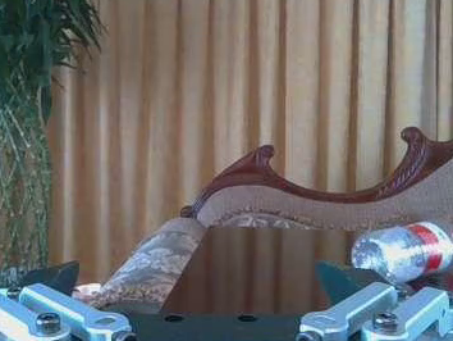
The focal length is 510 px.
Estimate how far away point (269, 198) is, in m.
1.972
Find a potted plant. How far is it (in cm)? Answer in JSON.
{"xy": [13, 7], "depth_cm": 191.8}
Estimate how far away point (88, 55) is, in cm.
262.7
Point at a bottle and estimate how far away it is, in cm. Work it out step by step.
Location: (408, 253)
Edge pixels: (409, 225), (419, 276)
Apparent size = sqrt((419 - 409)^2 + (276 - 225)^2) = 52 px
Real size ≈ 5.9 cm
Distance from the camera = focal length * real size / apparent size = 510 * 5.9 / 52 = 57.9 cm
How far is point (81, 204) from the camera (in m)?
2.726
